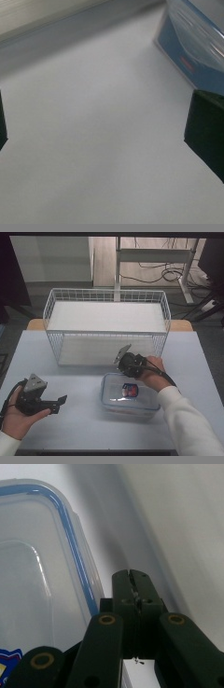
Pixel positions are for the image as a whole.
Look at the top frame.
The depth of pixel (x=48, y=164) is 7.4in.
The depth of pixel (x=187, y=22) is 8.6in.
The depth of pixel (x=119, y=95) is 9.3in.
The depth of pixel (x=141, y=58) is 10.4in.
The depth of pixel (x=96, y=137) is 8.2in.
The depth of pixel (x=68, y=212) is 6.8in.
